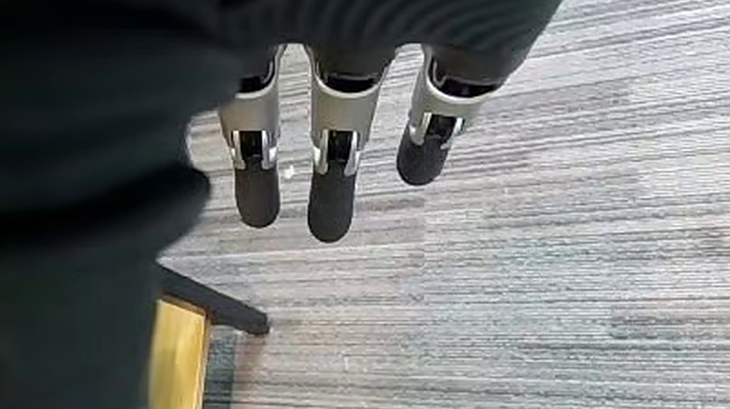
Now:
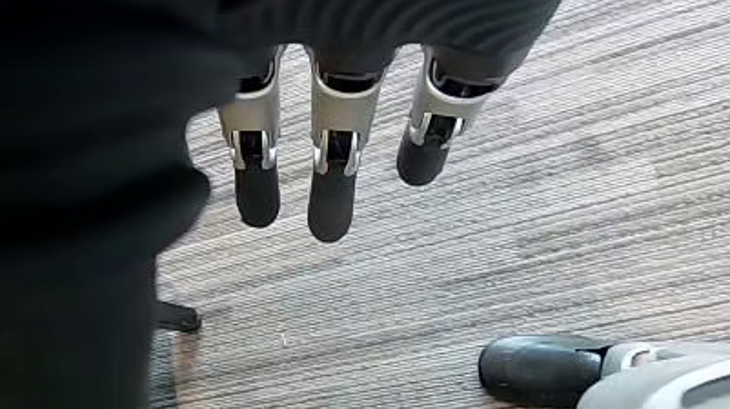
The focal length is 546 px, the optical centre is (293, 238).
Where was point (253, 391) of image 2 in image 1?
[306, 408]
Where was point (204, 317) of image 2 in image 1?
[274, 323]
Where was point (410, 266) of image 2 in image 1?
[491, 320]
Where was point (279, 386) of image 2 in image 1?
[332, 408]
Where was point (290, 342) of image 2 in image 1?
[351, 368]
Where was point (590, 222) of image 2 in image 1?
[696, 316]
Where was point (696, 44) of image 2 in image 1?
out of view
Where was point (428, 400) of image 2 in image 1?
out of view
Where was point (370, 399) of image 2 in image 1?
out of view
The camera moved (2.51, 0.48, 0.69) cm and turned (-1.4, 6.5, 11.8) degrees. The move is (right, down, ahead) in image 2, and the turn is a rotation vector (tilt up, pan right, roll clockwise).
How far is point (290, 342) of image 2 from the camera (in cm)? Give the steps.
Same point in image 1: (351, 368)
Lens distortion: small
Corrected for the turn = (351, 368) rotated by (1.4, -6.5, -11.8) degrees = (313, 345)
Parallax in x = 313 − 290 = 23 px
Pixels from centre = 313 − 293 = 20 px
Depth = (focal length × move right − pixels from centre × move ahead) / parallax = (546 × 2.51 − 20 × 0.69) / 23 = (1370.46 − 13.8) / 23 = 1356.66 / 23 = 59.0 cm
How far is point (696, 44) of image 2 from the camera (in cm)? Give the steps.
Same point in image 1: out of view, so can't triangulate
Depth ≈ 51.7 cm
